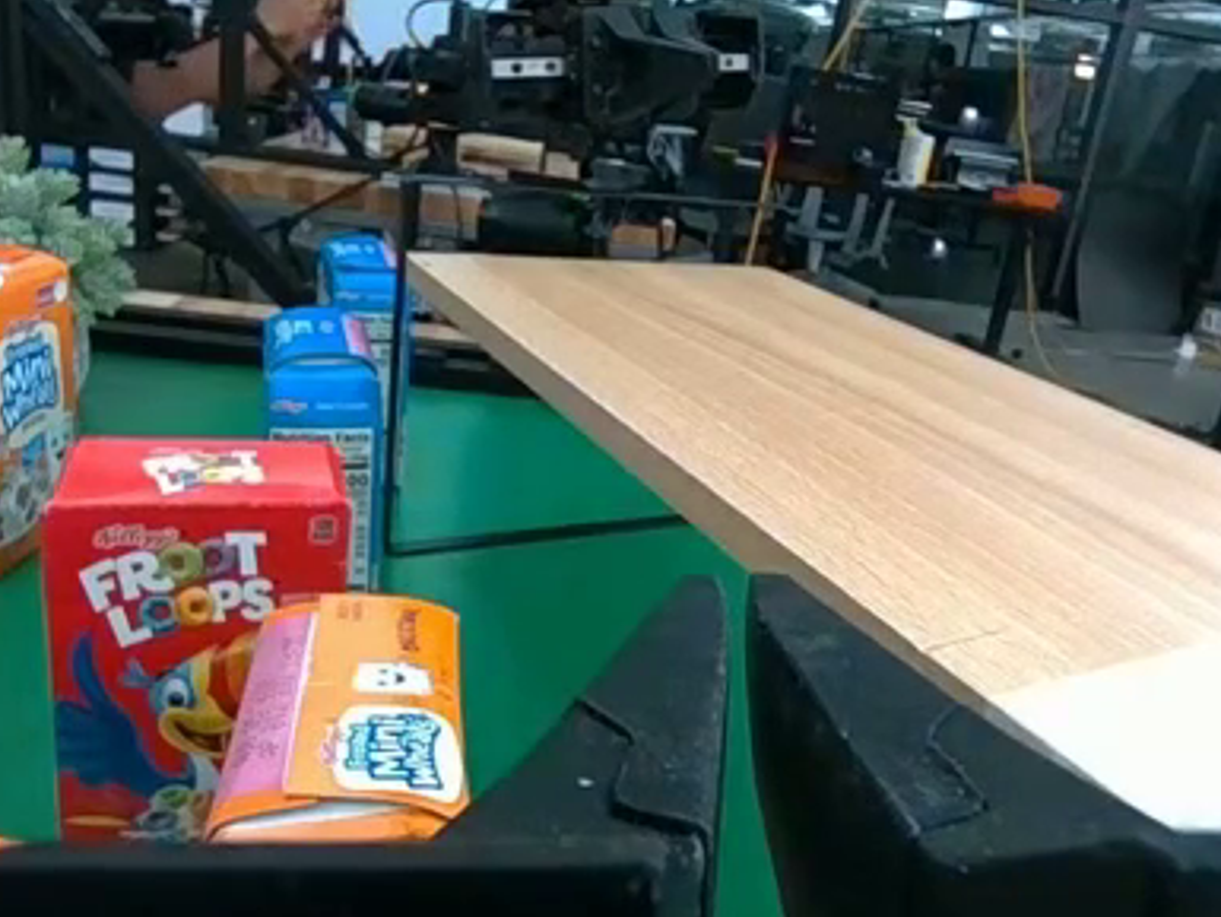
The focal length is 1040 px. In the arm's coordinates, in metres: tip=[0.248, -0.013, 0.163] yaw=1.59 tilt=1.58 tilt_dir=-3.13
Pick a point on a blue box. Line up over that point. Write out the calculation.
Blue box: pixel (321, 366)
Going straight down, the gripper lands at: (702, 898)
Gap right in the image ≈ -0.122 m
Gap up in the image ≈ 0.259 m
Image right, in the arm's axes = (cos(yaw), sin(yaw)) = (cos(1.59), sin(1.59)) = (-0.019, 1.000)
Image up, in the arm's axes = (-sin(yaw), cos(yaw)) = (-1.000, -0.019)
Move = gap right * image right + gap up * image up = -0.122 * (-0.019, 1.000) + 0.259 * (-1.000, -0.019) = (-0.257, -0.127) m
Goal = tip + move = (0.248, -0.013) + (-0.257, -0.127) = (-0.009, -0.140) m
Distance to move = sqrt((-0.257)^2 + (-0.127)^2) = 0.287 m
Already lined up (within 0.02 m)? 0.287 >= 0.02, so no
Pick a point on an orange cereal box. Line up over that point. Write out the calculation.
Orange cereal box: pixel (350, 734)
Going straight down, the gripper lands at: (702, 898)
Gap right in the image ≈ -0.054 m
Gap up in the image ≈ 0.050 m
Image right, in the arm's axes = (cos(yaw), sin(yaw)) = (cos(1.59), sin(1.59)) = (-0.019, 1.000)
Image up, in the arm's axes = (-sin(yaw), cos(yaw)) = (-1.000, -0.019)
Move = gap right * image right + gap up * image up = -0.054 * (-0.019, 1.000) + 0.050 * (-1.000, -0.019) = (-0.049, -0.055) m
Goal = tip + move = (0.248, -0.013) + (-0.049, -0.055) = (0.199, -0.068) m
Distance to move = sqrt((-0.049)^2 + (-0.055)^2) = 0.074 m
Already lined up (within 0.02 m)? 0.074 >= 0.02, so no
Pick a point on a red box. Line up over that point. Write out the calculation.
Red box: pixel (195, 525)
Going straight down, the gripper lands at: (702, 898)
Gap right in the image ≈ -0.116 m
Gap up in the image ≈ 0.138 m
Image right, in the arm's axes = (cos(yaw), sin(yaw)) = (cos(1.59), sin(1.59)) = (-0.019, 1.000)
Image up, in the arm's axes = (-sin(yaw), cos(yaw)) = (-1.000, -0.019)
Move = gap right * image right + gap up * image up = -0.116 * (-0.019, 1.000) + 0.138 * (-1.000, -0.019) = (-0.136, -0.119) m
Goal = tip + move = (0.248, -0.013) + (-0.136, -0.119) = (0.112, -0.132) m
Distance to move = sqrt((-0.136)^2 + (-0.119)^2) = 0.181 m
Already lined up (within 0.02 m)? 0.181 >= 0.02, so no
